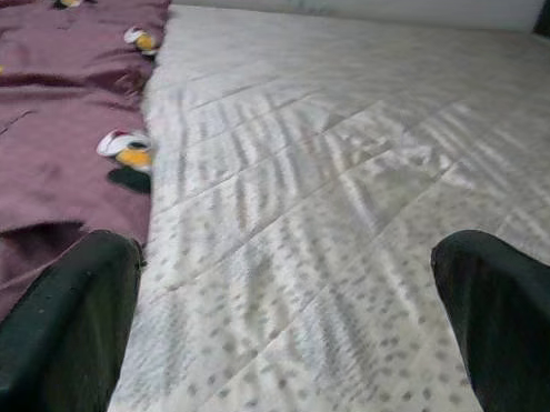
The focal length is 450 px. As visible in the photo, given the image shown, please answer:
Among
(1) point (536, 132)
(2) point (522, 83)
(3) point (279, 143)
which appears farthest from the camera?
(2) point (522, 83)

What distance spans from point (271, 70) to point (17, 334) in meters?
0.915

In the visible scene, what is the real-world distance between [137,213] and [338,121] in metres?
0.407

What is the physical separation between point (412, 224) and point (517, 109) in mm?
546

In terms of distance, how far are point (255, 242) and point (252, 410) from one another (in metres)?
0.186

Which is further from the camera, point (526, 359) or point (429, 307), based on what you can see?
point (429, 307)

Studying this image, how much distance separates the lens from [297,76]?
918mm

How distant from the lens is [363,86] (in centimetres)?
91.4

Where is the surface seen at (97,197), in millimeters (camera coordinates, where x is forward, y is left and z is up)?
(453, 181, 9)

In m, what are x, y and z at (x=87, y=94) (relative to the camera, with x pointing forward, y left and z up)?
(0.642, 0.269, 0.159)

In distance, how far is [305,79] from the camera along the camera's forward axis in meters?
0.904

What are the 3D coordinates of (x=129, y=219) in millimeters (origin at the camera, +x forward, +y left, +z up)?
(441, 144, -13)

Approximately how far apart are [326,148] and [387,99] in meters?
0.274

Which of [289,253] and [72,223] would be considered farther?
[289,253]

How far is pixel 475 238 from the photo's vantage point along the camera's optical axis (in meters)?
0.094

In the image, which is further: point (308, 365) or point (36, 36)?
point (36, 36)

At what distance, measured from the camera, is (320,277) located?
1.414ft

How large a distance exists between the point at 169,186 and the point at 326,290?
23.1 centimetres

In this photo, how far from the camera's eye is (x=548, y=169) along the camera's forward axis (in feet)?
2.282

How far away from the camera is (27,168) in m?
0.479

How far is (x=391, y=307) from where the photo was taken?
0.409m

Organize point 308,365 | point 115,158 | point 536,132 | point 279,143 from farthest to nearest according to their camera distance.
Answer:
point 536,132 > point 279,143 > point 115,158 > point 308,365

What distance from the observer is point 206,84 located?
32.30 inches
